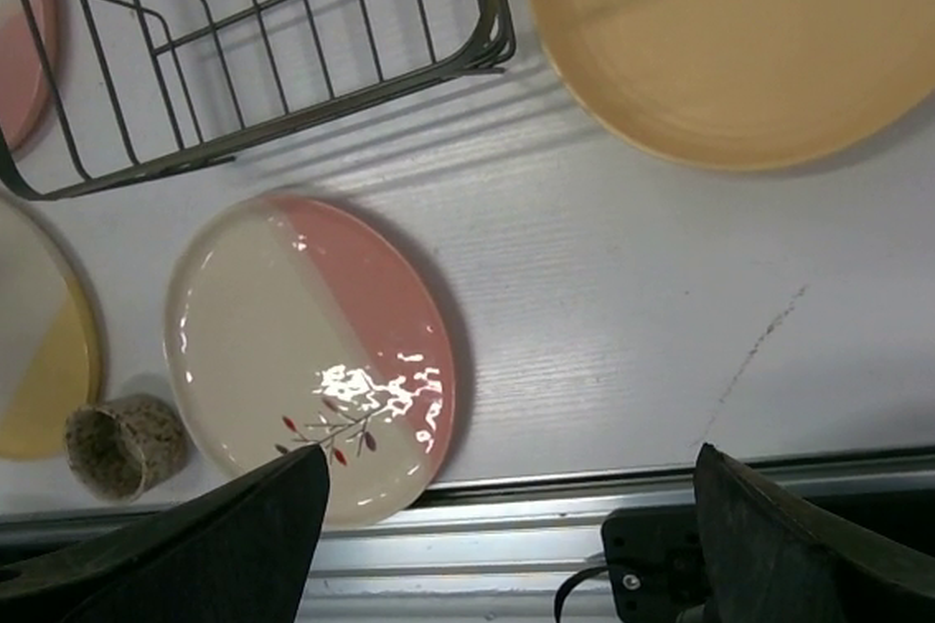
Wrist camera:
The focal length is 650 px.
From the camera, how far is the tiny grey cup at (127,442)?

~46.6 centimeters

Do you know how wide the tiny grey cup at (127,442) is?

~8.0 centimeters

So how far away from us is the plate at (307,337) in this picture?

~39.7 centimeters

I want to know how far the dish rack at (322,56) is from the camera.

~34.7 centimeters

